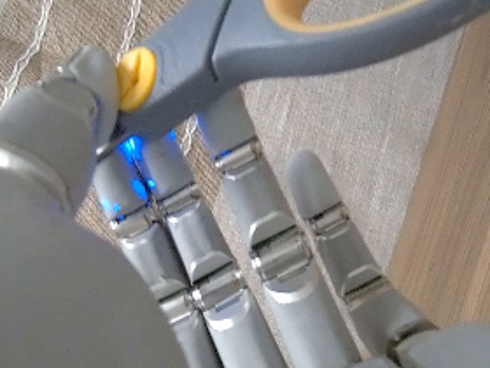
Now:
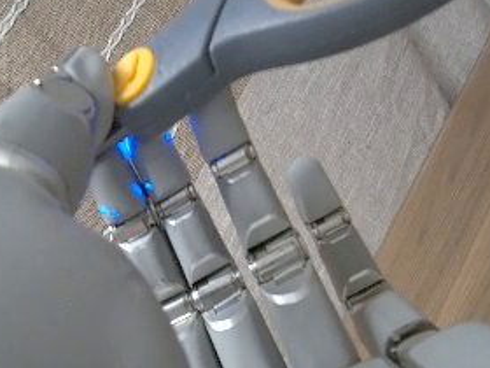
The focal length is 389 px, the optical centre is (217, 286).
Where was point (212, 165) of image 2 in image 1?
moved
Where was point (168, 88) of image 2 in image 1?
moved
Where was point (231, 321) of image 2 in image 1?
moved
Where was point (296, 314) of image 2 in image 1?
moved
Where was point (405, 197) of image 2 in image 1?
[457, 47]
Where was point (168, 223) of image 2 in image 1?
moved
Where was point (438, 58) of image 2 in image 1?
out of view
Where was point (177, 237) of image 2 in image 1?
moved
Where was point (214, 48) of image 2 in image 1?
moved
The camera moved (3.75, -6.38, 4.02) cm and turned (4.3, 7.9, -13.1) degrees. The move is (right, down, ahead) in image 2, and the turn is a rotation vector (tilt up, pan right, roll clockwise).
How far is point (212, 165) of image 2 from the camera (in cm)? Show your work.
Same point in image 1: it moved, so can't triangulate
Depth ≈ 10.7 cm
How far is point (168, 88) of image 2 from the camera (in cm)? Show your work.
Same point in image 1: it moved, so can't triangulate
Depth ≈ 9.4 cm
